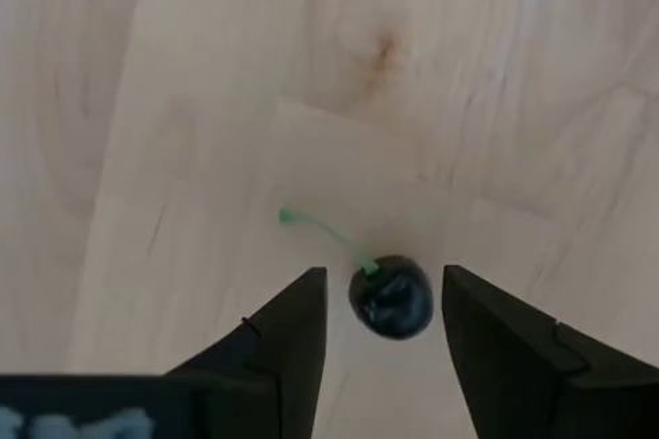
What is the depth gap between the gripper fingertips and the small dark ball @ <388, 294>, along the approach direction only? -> 9 mm.
